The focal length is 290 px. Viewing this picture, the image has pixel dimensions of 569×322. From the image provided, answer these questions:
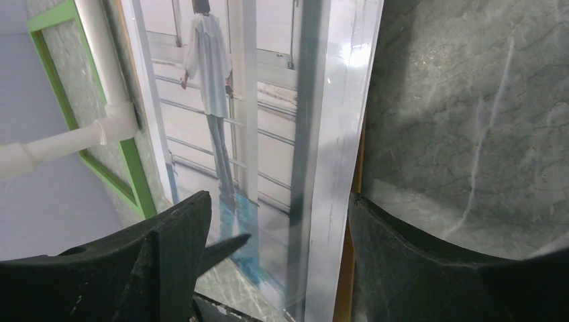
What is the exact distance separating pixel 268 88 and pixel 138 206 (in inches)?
16.10

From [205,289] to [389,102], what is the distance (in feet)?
1.425

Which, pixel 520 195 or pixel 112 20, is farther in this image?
pixel 112 20

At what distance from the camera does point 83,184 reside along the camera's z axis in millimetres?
771

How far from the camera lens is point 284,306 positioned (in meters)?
0.262

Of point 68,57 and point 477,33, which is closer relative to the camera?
point 477,33

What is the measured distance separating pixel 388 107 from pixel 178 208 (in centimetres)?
10.5

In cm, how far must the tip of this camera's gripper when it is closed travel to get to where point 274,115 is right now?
6.6

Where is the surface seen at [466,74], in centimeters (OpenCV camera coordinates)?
(6.9, -3.3, 11.3)

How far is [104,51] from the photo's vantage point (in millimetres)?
345

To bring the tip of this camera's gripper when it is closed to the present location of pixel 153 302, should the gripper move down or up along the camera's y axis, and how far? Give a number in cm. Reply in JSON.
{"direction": "down", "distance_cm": 2.4}

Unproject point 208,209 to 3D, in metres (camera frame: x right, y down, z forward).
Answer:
(-0.040, 0.024, 0.142)

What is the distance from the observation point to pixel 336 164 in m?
0.165

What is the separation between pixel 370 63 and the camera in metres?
0.129

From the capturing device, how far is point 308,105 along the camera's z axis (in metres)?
0.168

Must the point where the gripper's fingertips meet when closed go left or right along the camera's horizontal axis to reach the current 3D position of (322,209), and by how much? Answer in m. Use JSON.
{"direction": "right", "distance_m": 0.026}

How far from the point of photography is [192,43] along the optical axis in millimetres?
235

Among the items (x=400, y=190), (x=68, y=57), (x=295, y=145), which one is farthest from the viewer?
(x=68, y=57)

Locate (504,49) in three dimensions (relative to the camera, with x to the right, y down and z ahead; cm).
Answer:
(7.7, -3.9, 10.3)

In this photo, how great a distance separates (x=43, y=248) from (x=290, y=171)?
80.2 cm

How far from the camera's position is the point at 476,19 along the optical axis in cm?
10.5

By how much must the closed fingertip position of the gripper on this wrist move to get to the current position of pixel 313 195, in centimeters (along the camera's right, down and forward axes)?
(2.1, 0.5, 4.0)

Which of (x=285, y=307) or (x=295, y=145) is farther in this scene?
(x=285, y=307)

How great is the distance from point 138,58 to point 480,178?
1.095 ft

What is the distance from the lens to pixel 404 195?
0.496ft

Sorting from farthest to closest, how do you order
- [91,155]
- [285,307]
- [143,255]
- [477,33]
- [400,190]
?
[91,155]
[285,307]
[400,190]
[477,33]
[143,255]

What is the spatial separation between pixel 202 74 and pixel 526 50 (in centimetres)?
21.0
